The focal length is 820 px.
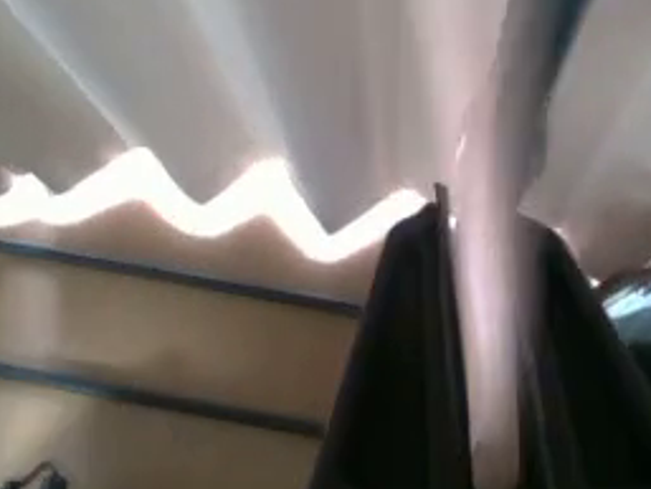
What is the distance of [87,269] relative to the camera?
1.15 metres

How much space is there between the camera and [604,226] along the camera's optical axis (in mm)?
897

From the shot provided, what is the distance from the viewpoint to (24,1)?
646 mm

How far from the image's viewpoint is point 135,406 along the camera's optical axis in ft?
3.60

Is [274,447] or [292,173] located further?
[274,447]

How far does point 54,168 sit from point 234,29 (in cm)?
55.1

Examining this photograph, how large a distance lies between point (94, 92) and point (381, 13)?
13.14 inches

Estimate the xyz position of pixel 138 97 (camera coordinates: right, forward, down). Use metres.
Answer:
(-0.177, 0.826, -0.142)

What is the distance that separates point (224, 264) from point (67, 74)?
37.2 centimetres

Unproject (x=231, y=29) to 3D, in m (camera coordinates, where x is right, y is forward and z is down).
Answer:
(-0.065, 0.619, -0.157)

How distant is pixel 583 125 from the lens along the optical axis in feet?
2.24

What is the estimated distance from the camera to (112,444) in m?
1.09

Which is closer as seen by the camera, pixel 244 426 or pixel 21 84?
pixel 21 84

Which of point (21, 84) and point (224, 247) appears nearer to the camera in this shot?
point (21, 84)

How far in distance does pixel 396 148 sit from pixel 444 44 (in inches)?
9.35

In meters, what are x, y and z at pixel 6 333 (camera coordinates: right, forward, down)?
(-0.418, 1.140, 0.119)

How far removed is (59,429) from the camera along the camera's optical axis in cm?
110.1

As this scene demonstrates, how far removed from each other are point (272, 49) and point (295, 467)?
1.980 ft

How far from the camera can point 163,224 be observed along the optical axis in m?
1.15

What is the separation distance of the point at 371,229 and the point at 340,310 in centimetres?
11.7

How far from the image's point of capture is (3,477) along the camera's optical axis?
1.09 meters
